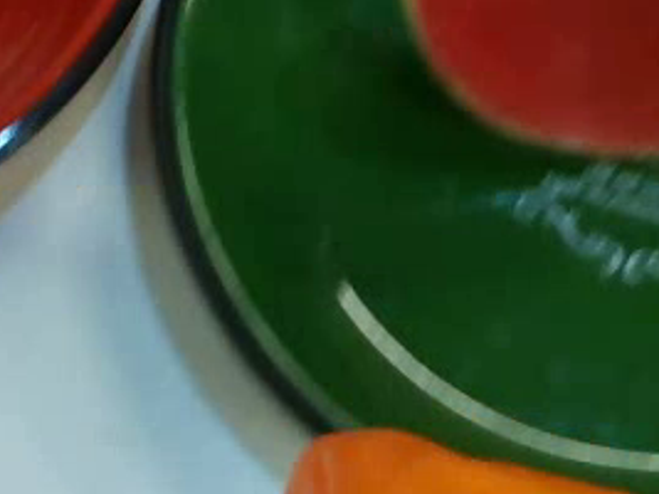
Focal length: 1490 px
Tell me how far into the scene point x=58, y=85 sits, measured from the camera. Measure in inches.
12.6 inches
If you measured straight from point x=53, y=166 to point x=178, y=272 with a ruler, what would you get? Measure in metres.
0.041 metres
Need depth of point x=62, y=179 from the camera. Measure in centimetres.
35.2 centimetres
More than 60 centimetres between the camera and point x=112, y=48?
no
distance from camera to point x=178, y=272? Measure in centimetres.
34.6 centimetres
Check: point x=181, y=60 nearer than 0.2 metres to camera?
no
